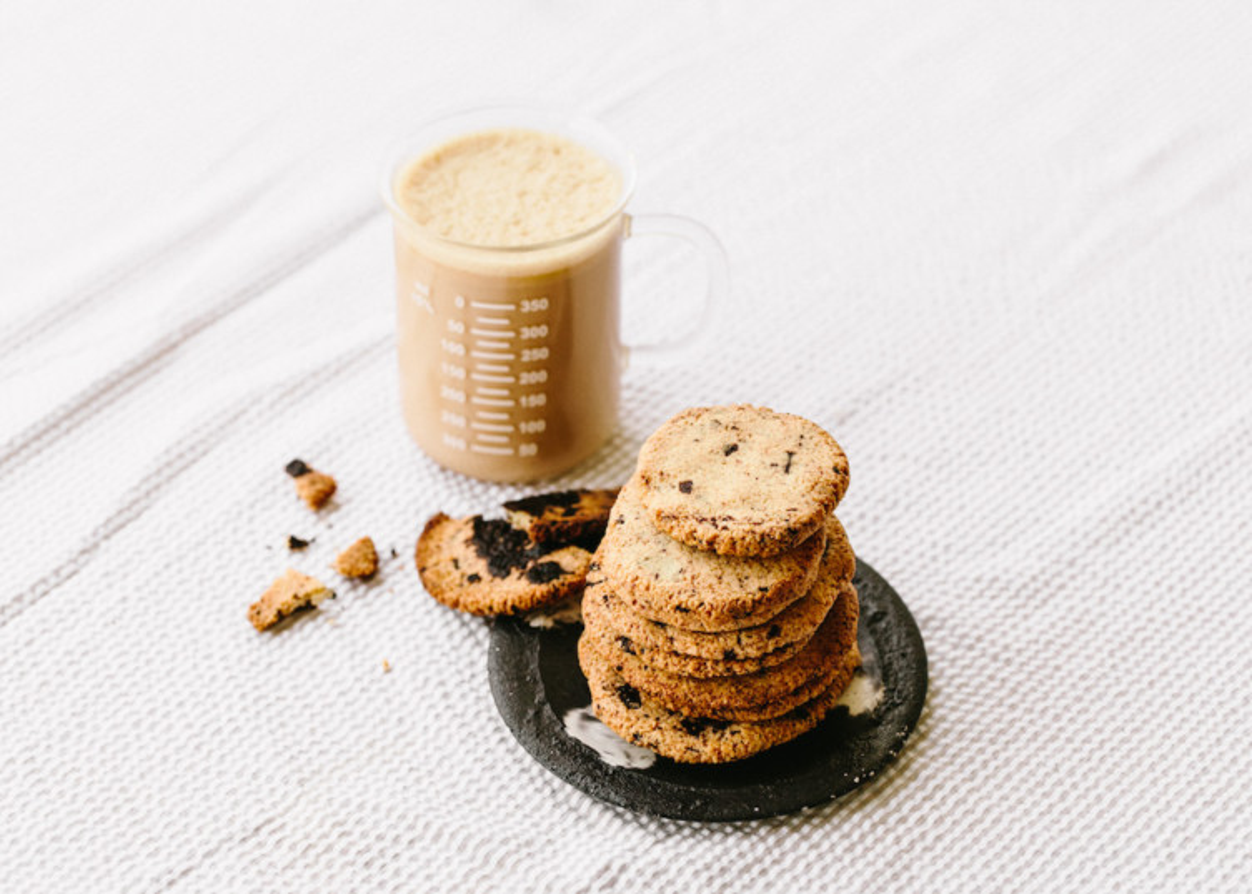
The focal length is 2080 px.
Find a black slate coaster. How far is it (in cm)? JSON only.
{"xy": [715, 786], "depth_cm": 62.5}
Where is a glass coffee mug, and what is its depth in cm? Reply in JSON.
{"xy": [520, 313], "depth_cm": 69.6}
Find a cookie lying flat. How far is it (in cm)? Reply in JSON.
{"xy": [701, 730], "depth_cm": 63.3}
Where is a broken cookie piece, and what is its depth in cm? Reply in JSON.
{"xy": [495, 566], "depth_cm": 69.0}
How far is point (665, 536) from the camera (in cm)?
62.2
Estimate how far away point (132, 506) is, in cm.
73.1
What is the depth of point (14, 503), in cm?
72.9
